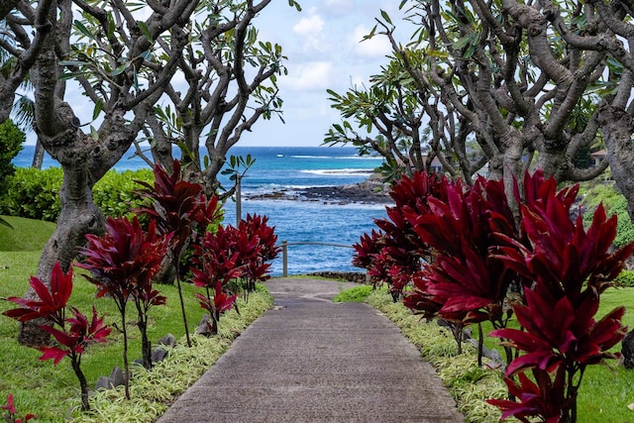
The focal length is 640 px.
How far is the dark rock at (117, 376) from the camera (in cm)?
491.4
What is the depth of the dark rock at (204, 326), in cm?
731.2
